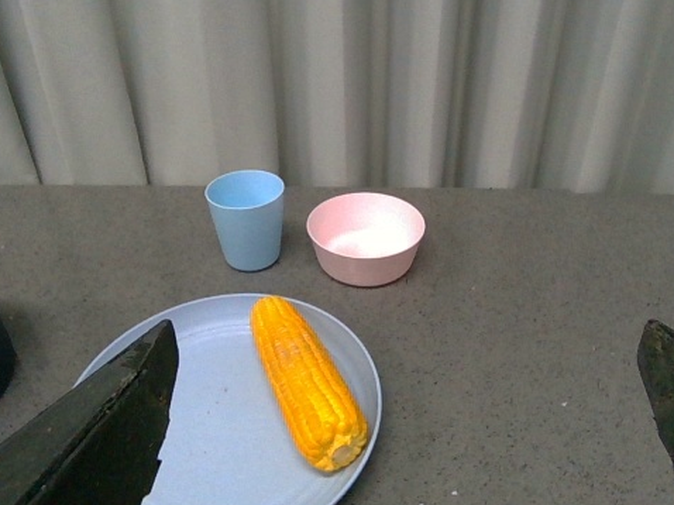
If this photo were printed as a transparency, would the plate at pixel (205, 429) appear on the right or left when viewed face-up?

left

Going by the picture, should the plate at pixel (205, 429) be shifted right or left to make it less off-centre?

right

